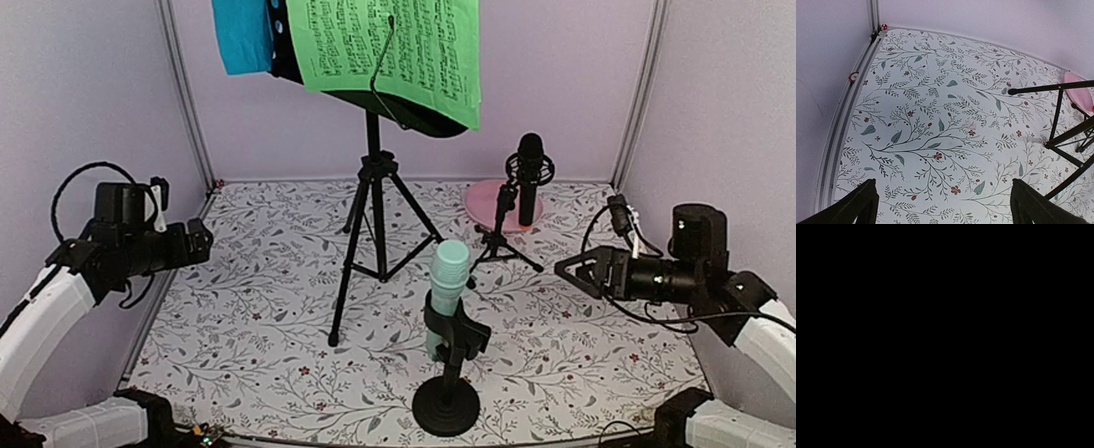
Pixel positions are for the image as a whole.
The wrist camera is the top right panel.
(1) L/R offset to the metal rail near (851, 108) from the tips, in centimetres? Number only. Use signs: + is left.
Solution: 21.5
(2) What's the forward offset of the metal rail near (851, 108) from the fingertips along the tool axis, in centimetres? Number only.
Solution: 23.2
